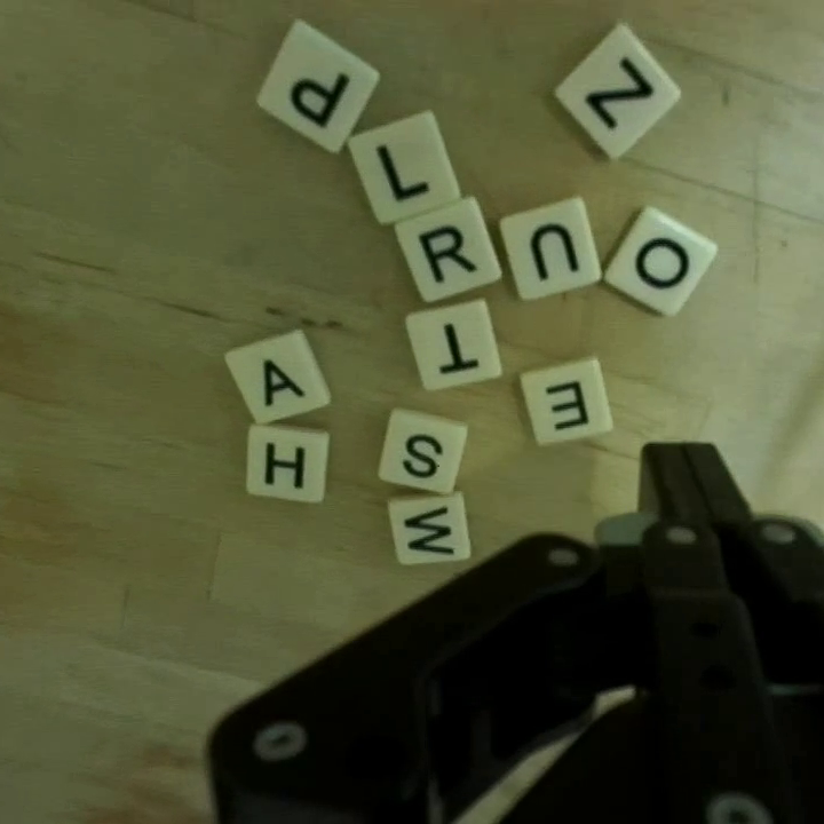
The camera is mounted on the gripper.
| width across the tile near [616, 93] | 0.02 meters. |
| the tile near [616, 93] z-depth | 0.17 meters. |
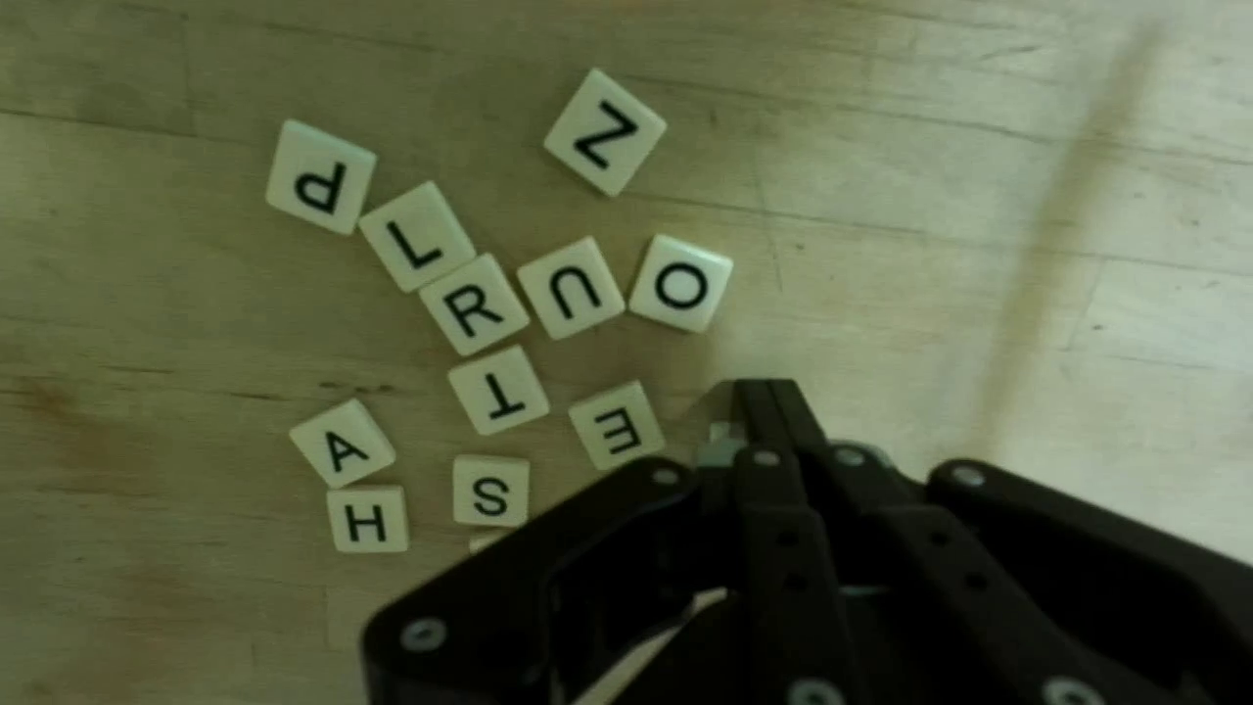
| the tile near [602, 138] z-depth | 0.15 meters. |
